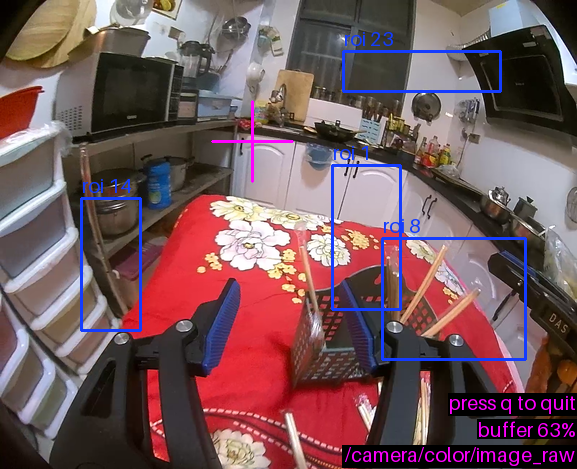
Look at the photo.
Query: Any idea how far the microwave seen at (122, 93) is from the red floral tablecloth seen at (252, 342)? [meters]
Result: 0.77 m
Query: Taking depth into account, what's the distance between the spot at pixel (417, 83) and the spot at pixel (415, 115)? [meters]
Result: 0.33 m
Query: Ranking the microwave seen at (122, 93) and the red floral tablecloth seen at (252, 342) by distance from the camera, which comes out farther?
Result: the microwave
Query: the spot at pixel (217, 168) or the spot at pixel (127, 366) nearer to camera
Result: the spot at pixel (127, 366)
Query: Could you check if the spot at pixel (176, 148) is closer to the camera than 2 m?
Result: yep
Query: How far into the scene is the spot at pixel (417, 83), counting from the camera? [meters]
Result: 1.44 m
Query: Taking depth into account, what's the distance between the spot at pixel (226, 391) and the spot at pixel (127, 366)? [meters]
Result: 0.23 m
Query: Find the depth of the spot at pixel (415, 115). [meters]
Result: 1.59 m
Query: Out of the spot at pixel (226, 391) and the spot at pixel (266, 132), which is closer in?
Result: the spot at pixel (226, 391)
